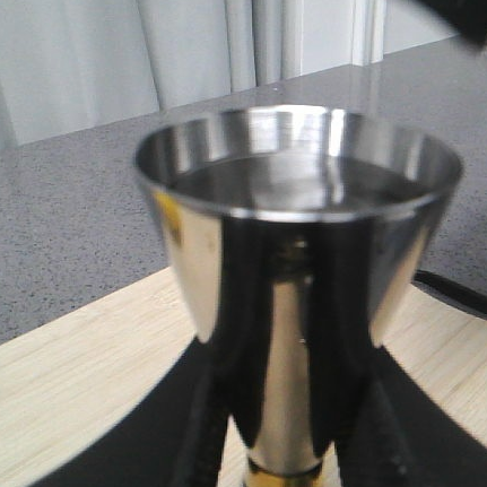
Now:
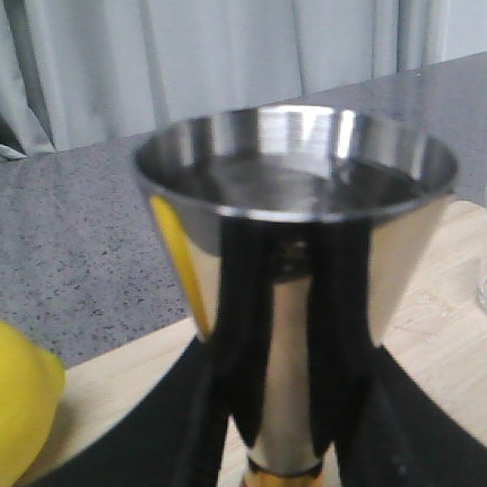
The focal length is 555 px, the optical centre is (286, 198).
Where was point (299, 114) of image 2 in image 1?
moved
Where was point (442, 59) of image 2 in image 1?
[300, 73]
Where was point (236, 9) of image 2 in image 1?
[79, 26]
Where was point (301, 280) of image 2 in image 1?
moved
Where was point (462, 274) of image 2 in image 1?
hidden
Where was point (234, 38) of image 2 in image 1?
[80, 55]
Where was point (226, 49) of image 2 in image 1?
[72, 65]
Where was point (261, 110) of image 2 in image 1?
moved
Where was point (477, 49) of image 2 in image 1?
[333, 63]
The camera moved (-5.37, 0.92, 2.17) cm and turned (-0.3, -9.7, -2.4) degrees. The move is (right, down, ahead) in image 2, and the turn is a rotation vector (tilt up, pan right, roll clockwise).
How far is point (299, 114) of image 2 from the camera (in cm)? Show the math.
Same point in image 1: it moved, so can't triangulate
Estimated depth: about 10.3 cm
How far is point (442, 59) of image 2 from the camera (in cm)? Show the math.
Same point in image 1: (300, 73)
Lens distortion: small
With the camera's turn undone = (300, 73) rotated by (0.3, 9.7, 2.4) degrees = (401, 70)
Shift in x = 401 - 442 = -41 px
Pixels from centre = 401 - 286 = 115 px
Depth = (focal length * move right - pixels from centre * move ahead) / shift = (555 * (-5.37) - 115 * 2.17) / (-41) = (-2980.35 - 249.55) / (-41) = -3229.9 / (-41) = 78.8 cm
